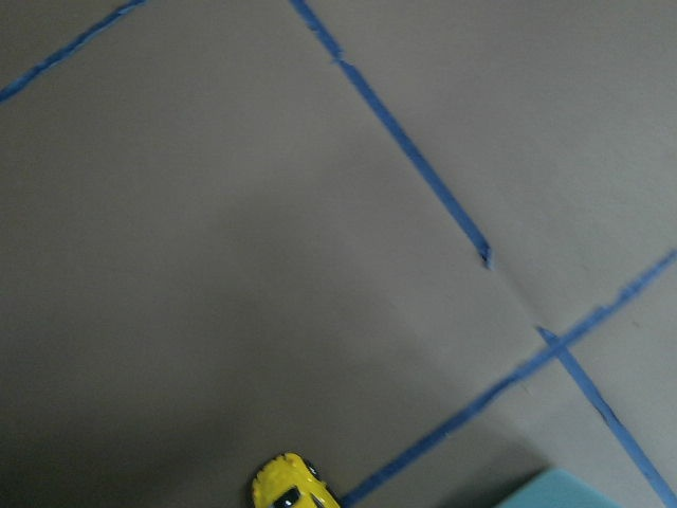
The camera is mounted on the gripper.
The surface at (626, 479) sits 36.3 cm from the camera.
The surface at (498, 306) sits 36.9 cm from the camera.
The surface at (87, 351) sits 36.6 cm from the camera.
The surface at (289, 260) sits 37.0 cm from the camera.
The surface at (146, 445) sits 36.2 cm from the camera.
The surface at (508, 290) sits 37.0 cm from the camera.
